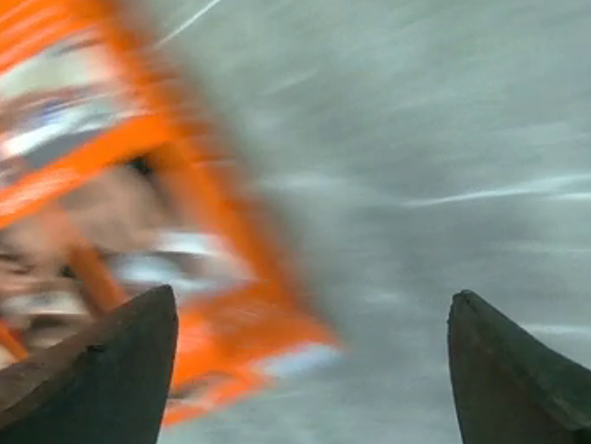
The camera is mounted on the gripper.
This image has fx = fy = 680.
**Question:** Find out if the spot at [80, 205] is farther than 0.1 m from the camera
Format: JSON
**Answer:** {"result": true}

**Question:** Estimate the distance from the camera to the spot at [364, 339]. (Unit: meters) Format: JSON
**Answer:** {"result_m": 0.202}

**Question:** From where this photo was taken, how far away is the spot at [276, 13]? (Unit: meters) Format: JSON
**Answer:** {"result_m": 0.161}

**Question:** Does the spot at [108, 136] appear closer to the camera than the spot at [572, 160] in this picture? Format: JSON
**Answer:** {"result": true}

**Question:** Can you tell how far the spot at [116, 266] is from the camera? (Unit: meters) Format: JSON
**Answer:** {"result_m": 0.163}

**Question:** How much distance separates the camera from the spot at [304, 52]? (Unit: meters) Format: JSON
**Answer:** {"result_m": 0.165}

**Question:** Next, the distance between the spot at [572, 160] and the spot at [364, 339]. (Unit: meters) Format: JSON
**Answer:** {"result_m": 0.078}

